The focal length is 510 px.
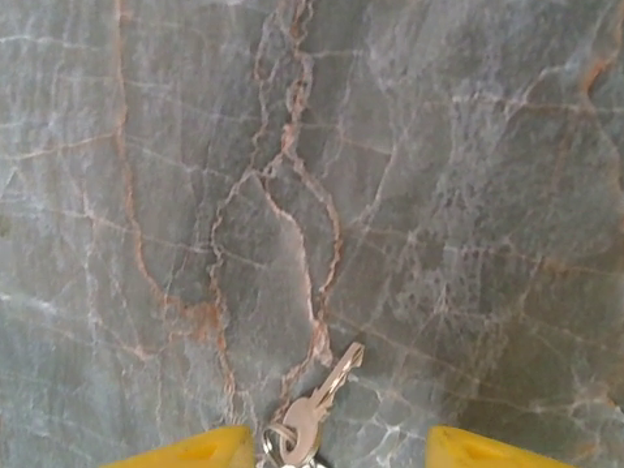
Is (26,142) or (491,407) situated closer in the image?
(491,407)

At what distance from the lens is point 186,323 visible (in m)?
0.114

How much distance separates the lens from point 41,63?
0.110 metres

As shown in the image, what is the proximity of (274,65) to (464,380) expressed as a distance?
2.55 inches

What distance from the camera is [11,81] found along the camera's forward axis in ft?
0.376

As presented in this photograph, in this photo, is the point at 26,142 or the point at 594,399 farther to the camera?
the point at 26,142

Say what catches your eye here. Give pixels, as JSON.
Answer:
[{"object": "small ring", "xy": [279, 445]}]

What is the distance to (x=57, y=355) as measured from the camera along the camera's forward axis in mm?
136

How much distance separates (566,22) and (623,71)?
1.0 centimetres

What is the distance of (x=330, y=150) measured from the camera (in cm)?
8.9

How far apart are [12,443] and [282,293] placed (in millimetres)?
116

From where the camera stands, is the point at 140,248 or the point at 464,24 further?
the point at 140,248

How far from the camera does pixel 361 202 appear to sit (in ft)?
0.292

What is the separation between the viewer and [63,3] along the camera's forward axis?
10.3 centimetres

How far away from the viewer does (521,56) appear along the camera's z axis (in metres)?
0.073

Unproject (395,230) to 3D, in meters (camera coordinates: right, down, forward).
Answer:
(0.014, -0.001, 0.088)

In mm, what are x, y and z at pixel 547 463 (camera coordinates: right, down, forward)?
(35, 34, 71)

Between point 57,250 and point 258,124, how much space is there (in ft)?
0.211
